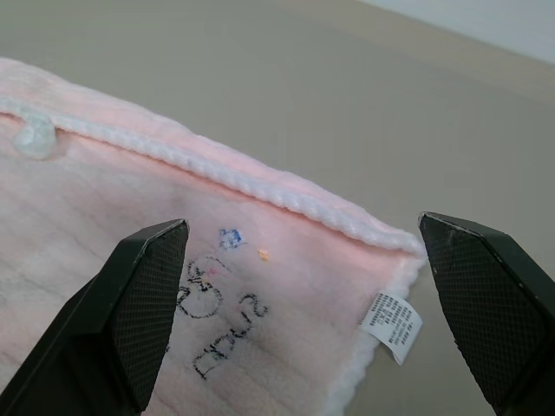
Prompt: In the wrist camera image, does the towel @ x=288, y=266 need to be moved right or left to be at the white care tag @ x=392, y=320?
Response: right

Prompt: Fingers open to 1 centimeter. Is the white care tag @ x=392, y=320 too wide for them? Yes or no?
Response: yes

